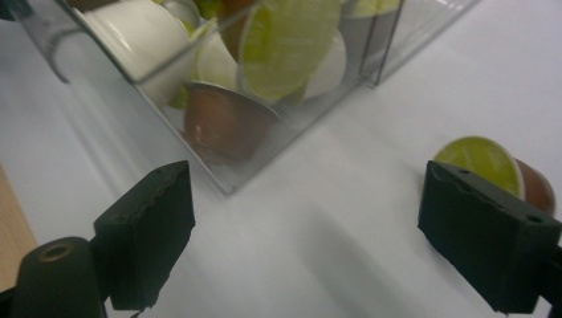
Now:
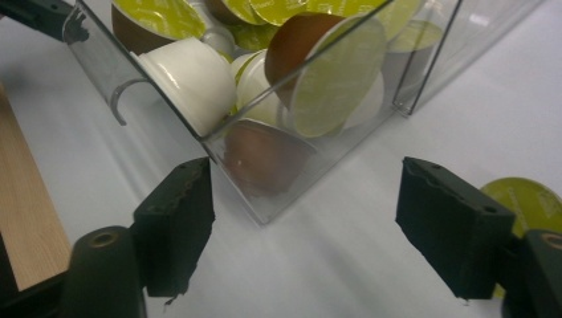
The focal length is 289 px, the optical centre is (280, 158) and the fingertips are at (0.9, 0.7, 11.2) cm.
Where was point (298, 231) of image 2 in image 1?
[265, 201]
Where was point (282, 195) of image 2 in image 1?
[246, 164]
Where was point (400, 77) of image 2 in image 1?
[365, 45]
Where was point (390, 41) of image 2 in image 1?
[347, 3]
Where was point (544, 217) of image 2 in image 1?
[493, 171]
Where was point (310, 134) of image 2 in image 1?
[266, 95]
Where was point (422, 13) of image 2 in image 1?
out of view
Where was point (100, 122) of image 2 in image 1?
[61, 101]
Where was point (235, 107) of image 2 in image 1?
[195, 74]
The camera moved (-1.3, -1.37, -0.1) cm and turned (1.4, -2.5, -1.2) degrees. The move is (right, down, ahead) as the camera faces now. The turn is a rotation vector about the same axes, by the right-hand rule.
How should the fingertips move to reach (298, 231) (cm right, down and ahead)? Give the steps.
Same point in image 1: (265, 201)
Lens distortion: small
With the camera's turn undone = (265, 201) rotated by (-1.4, 2.5, 1.2) degrees = (277, 208)
Shift in y = 208 − 231 = -23 px
Pixels from centre = 208 − 158 = 50 px
Depth = (focal length × move down − pixels from centre × move ahead) / shift = (289 × (-1.37) − 50 × (-0.1)) / (-23) = (-395.93 − (-5)) / (-23) = -390.93 / (-23) = 17.0 cm
Right of the camera = (x − centre x) × depth / focal length = (298 − 280) × 17.0 / 289 = 1.1 cm
Down from the camera = (y − centre y) × depth / focal length = (231 − 158) × 17.0 / 289 = 4.3 cm
From the fingertips = (right, down, depth) − fingertips = (1.1, 4.3, 17.0) − (0.9, 0.7, 11.2) = (0.2, 3.6, 5.8) cm
If I closed now, would that point be between the fingertips? no
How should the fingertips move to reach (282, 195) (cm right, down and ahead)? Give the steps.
Same point in image 1: (246, 164)
Lens distortion: small
With the camera's turn undone = (246, 164) rotated by (-1.4, 2.5, 1.2) degrees = (259, 170)
Shift in y = 170 − 195 = -25 px
Pixels from centre = 170 − 158 = 12 px
Depth = (focal length × move down − pixels from centre × move ahead) / shift = (289 × (-1.37) − 12 × (-0.1)) / (-25) = (-395.93 − (-1.2)) / (-25) = -394.73 / (-25) = 15.8 cm
Right of the camera = (x − centre x) × depth / focal length = (282 − 280) × 15.8 / 289 = 0.1 cm
Down from the camera = (y − centre y) × depth / focal length = (195 − 158) × 15.8 / 289 = 2.0 cm
From the fingertips = (right, down, depth) − fingertips = (0.1, 2.0, 15.8) − (0.9, 0.7, 11.2) = (-0.8, 1.3, 4.6) cm
If I closed now, would that point be between the fingertips? no
